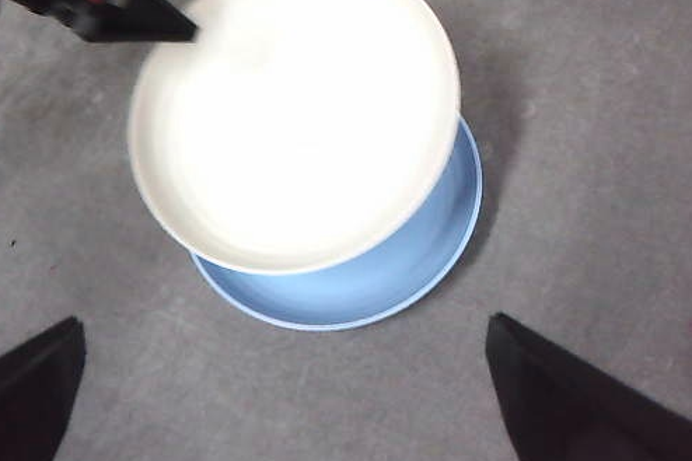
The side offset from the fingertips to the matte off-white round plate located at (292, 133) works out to 0.003 m to the right.
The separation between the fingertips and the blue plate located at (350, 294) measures 0.281 m.
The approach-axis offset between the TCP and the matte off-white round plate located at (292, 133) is 0.262 m.
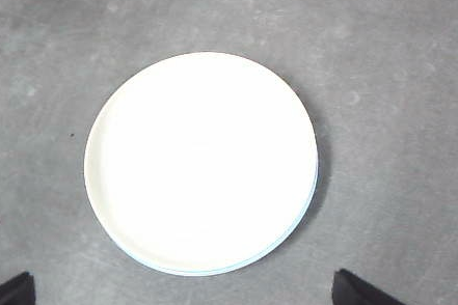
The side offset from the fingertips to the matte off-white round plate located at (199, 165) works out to 0.015 m to the right.
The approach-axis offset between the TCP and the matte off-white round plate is 0.302 m.
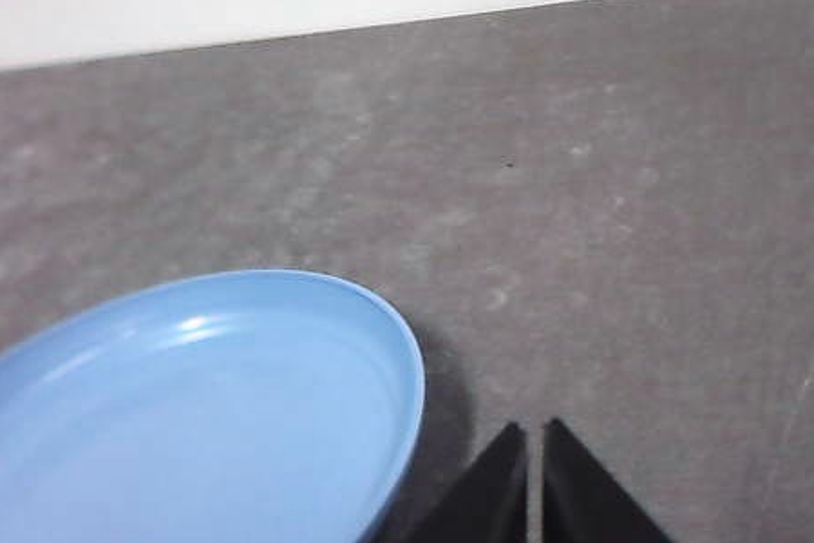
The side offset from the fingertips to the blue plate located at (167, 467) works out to 0.133 m to the left.
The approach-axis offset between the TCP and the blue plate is 0.146 m.
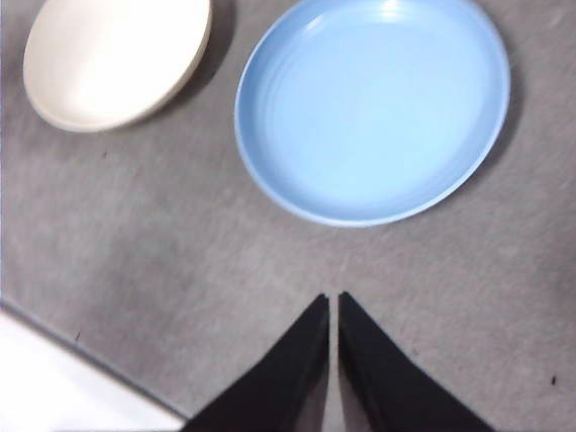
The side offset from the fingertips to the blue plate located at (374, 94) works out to 0.033 m to the right.
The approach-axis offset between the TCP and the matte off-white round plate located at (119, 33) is 0.363 m.
